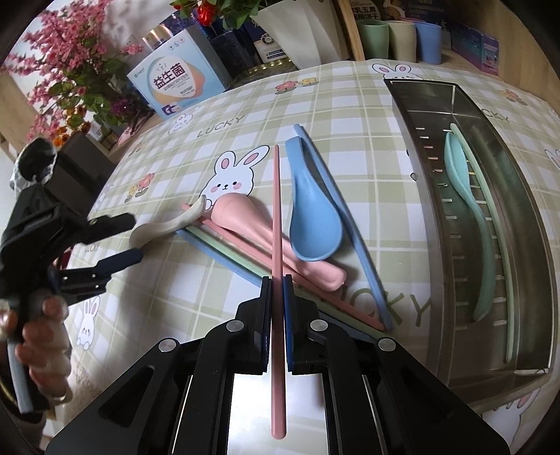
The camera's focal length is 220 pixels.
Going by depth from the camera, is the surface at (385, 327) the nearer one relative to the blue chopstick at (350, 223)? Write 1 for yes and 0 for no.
1
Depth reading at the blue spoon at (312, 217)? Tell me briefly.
It's about 15.3 cm away.
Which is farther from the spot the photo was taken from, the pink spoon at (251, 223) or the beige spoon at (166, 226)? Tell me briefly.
The beige spoon.
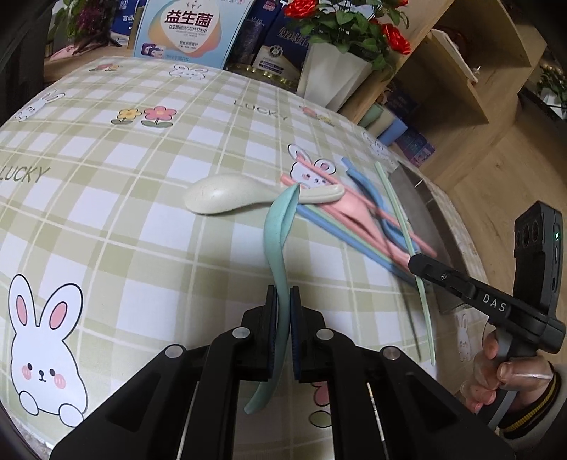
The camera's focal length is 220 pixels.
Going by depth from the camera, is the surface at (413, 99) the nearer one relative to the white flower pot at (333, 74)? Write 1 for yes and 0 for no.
0
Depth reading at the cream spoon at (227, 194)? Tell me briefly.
It's about 15.9 cm away.
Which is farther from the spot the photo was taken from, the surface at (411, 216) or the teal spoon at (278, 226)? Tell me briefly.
The surface at (411, 216).
